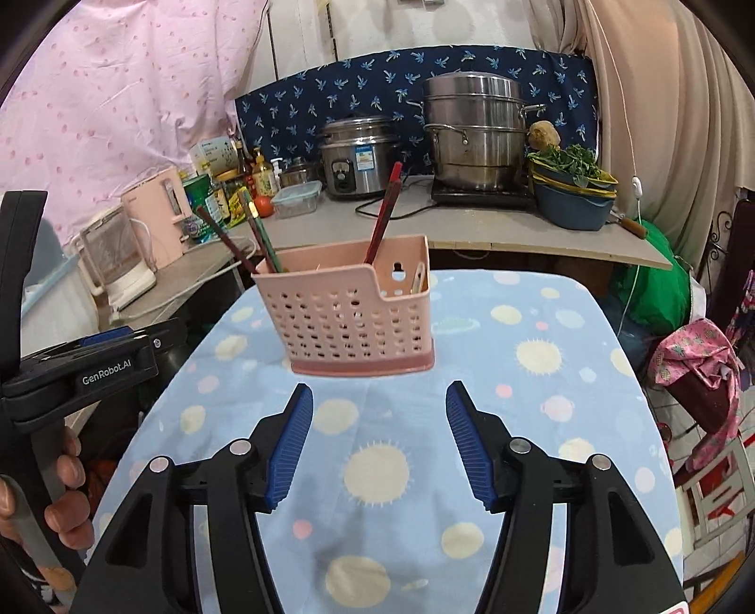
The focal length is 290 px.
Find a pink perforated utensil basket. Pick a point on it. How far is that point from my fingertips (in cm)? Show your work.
Where the fingertips would meet: at (381, 397), depth: about 12.9 cm
Pink perforated utensil basket: at (344, 316), depth: about 30.2 cm
Ahead = object depth - fingertip depth = 30.2 - 12.9 = 17.3 cm
Right of the fingertips: about -3.7 cm
Down from the fingertips: about -3.7 cm
Total distance = sqrt(ahead^2 + right^2 + down^2) = sqrt(17.3^2 + (-3.7)^2 + (-3.7)^2) = 18.1 cm
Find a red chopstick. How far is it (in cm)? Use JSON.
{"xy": [381, 225], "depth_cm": 28.9}
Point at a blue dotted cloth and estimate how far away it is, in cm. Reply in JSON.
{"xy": [381, 525], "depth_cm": 20.5}
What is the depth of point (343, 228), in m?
0.669
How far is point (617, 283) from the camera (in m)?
0.637
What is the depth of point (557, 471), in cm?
6.4
